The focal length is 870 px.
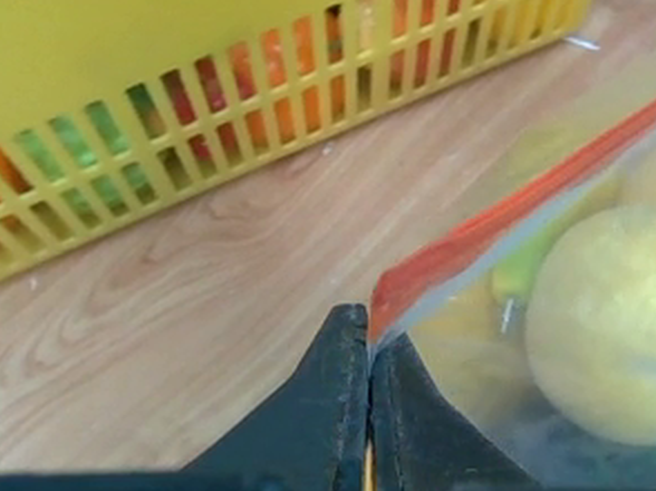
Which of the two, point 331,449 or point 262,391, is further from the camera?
point 262,391

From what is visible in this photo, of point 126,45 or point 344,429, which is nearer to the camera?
point 344,429

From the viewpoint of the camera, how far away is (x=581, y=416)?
20.6 centimetres

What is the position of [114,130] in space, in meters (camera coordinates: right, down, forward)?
(-0.091, -0.049, 0.379)

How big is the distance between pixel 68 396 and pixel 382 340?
31.8 cm

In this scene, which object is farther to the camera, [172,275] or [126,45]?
[172,275]

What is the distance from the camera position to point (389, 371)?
4.55 inches

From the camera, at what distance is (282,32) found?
368mm

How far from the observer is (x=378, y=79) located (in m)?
0.430

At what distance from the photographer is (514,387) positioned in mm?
211

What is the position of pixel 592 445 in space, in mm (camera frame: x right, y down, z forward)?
(64, 48, 207)

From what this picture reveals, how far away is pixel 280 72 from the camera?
393 mm

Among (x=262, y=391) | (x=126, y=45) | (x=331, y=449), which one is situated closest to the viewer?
(x=331, y=449)

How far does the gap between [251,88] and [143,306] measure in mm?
120

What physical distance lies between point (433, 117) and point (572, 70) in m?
0.084

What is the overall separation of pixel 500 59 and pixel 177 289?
21.0cm

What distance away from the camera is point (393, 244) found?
0.435 m

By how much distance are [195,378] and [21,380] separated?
83 millimetres

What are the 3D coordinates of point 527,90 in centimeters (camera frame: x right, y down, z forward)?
(11.0, -8.5, 47.4)

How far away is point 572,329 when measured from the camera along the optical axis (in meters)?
0.203

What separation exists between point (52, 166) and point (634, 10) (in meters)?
0.336

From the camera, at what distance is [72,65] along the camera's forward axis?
33.2 centimetres

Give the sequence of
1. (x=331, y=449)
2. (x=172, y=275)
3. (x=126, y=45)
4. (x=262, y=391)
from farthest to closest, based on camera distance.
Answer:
1. (x=172, y=275)
2. (x=262, y=391)
3. (x=126, y=45)
4. (x=331, y=449)
